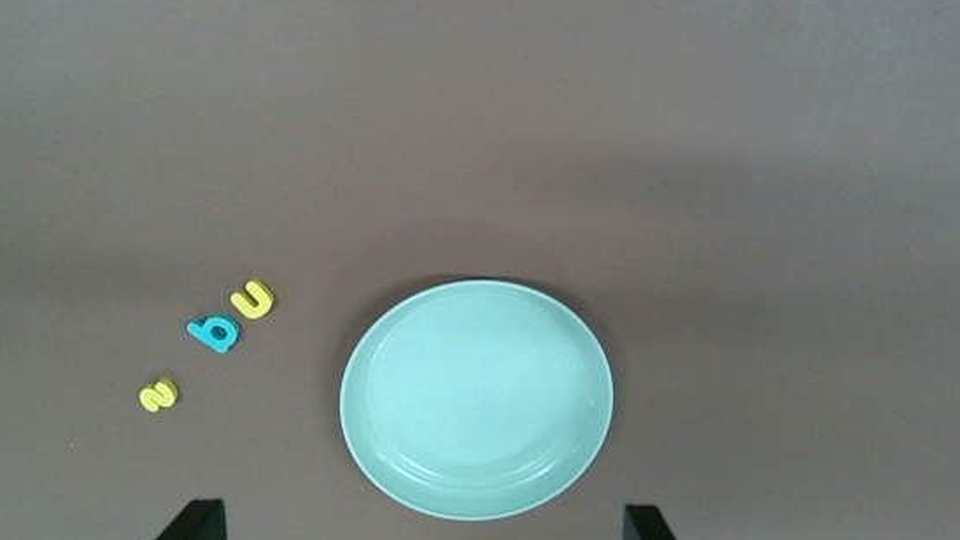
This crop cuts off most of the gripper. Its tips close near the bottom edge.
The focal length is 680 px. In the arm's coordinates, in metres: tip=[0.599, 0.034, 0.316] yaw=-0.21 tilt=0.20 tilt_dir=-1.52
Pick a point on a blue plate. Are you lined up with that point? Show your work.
Blue plate: at (477, 397)
Spot straight below the gripper: (429, 216)
Gap right in the picture ≈ 0.032 m
Gap up in the picture ≈ -0.141 m
Picture right, in the arm's axes = (cos(yaw), sin(yaw)) = (cos(-0.21), sin(-0.21)) = (0.978, -0.208)
Picture up, in the arm's axes = (-sin(yaw), cos(yaw)) = (0.208, 0.978)
Move = gap right * picture right + gap up * picture up = 0.032 * (0.978, -0.208) + (-0.141) * (0.208, 0.978) = (0.002, -0.145) m
New position = tip + move = (0.599, 0.034) + (0.002, -0.145) = (0.601, -0.111) m
Distance to move = sqrt(0.002^2 + (-0.145)^2) = 0.145 m
Lined up (within 0.02 m)? 0.145 >= 0.02, so no
